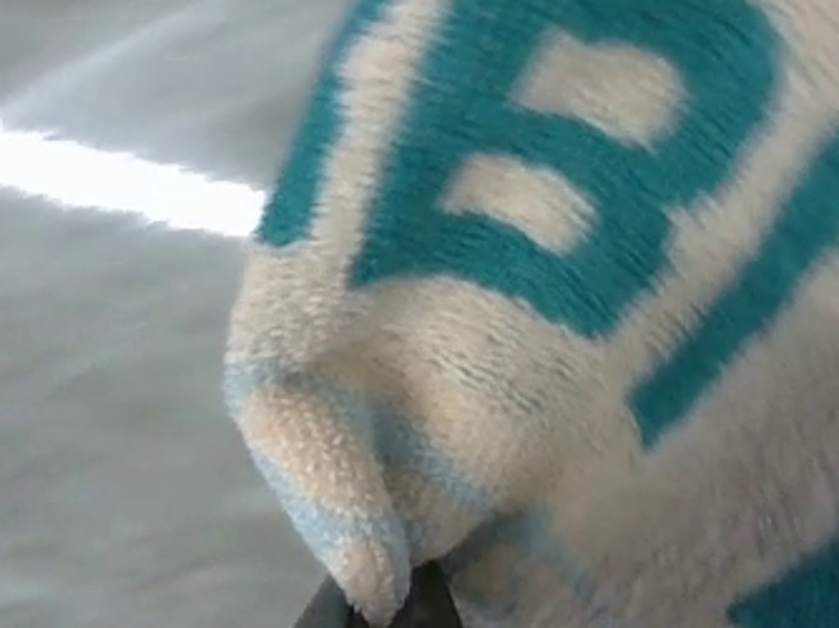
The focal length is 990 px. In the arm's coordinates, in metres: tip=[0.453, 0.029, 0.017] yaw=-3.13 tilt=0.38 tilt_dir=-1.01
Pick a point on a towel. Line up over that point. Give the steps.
Towel: at (724, 280)
Spot straight below the gripper: (392, 571)
Offset right in the picture ≈ 0.042 m
Offset up in the picture ≈ 0.052 m
Picture right, in the arm's axes = (cos(yaw), sin(yaw)) = (cos(-3.13), sin(-3.13)) = (-1.000, -0.012)
Picture up, in the arm's axes = (-sin(yaw), cos(yaw)) = (0.012, -1.000)
Move = offset right · picture right + offset up · picture up = 0.042 · (-1.000, -0.012) + 0.052 · (0.012, -1.000) = (-0.041, -0.053) m
Goal = tip + move = (0.453, 0.029) + (-0.041, -0.053) = (0.412, -0.024) m
Length of the move = √((-0.041)² + (-0.053)²) = 0.067 m
Already lined up (within 0.02 m)? 0.067 ≥ 0.02, so no
